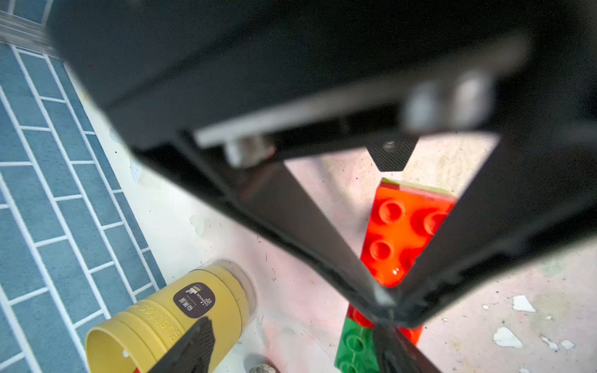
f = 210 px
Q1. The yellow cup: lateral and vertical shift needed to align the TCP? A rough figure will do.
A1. Left: 133 millimeters, then down: 84 millimeters.

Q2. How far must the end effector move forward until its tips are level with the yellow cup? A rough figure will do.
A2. 39 millimeters.

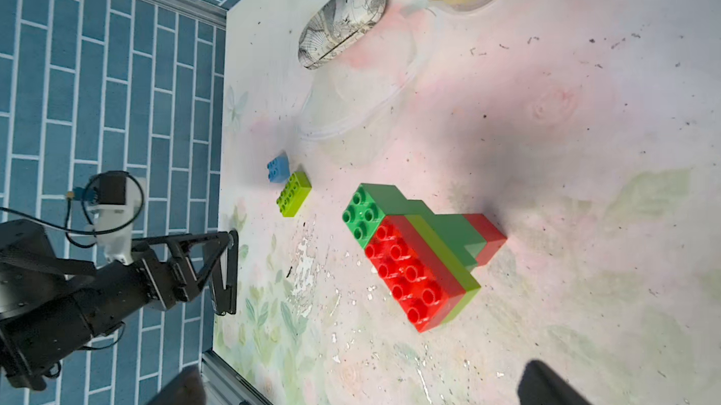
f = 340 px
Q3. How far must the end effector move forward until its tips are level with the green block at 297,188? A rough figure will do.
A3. 402 millimeters.

